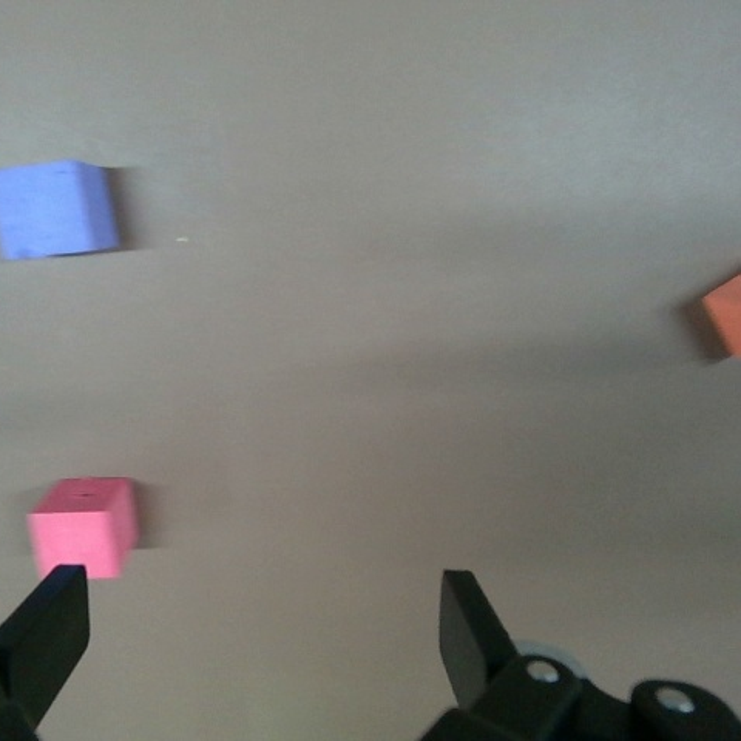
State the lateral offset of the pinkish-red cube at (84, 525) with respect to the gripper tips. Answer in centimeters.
Left: 15.8 centimeters.
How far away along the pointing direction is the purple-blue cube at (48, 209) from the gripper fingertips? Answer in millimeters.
245 millimeters.
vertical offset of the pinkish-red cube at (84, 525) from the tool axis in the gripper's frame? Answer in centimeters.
Down: 7.8 centimeters.
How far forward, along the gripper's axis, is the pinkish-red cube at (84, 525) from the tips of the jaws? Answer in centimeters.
28.9 centimeters.
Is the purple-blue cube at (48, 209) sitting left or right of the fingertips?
Left.
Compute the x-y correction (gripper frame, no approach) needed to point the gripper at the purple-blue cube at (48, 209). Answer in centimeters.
Left: 15.9 centimeters / up: 15.3 centimeters.
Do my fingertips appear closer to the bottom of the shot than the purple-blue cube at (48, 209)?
Yes.
